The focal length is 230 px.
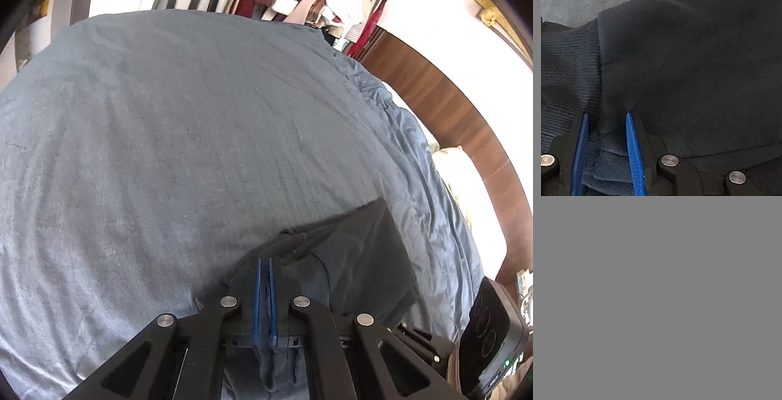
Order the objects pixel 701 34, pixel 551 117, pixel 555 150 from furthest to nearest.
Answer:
pixel 701 34 → pixel 551 117 → pixel 555 150

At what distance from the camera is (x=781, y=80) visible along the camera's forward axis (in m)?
0.13

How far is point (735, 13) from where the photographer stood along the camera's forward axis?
15.2cm

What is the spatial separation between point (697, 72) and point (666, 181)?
0.08m

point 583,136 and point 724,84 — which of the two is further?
point 724,84

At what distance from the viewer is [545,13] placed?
0.24m

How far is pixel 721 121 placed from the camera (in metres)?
0.13

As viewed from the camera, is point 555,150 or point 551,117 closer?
point 555,150

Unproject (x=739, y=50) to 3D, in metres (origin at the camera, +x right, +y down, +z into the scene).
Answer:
(0.054, -0.029, 0.146)

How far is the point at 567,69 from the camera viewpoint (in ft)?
0.44

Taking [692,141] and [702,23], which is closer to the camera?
[692,141]

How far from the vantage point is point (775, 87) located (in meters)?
0.13

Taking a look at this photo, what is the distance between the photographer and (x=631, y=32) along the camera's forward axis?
0.14m

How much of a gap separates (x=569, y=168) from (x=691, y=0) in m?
0.13

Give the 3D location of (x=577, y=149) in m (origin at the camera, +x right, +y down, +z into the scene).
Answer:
(-0.033, 0.022, 0.087)

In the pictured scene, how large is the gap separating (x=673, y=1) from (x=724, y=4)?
0.125 ft

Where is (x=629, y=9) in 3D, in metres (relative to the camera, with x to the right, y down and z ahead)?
(-0.020, -0.058, 0.142)

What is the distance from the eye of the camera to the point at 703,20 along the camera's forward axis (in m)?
0.15

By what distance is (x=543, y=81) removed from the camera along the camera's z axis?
12.9 centimetres

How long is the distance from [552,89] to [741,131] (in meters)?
0.12

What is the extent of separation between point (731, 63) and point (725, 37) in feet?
0.06

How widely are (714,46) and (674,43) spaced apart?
28mm

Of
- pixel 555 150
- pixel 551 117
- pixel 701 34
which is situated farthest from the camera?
pixel 701 34
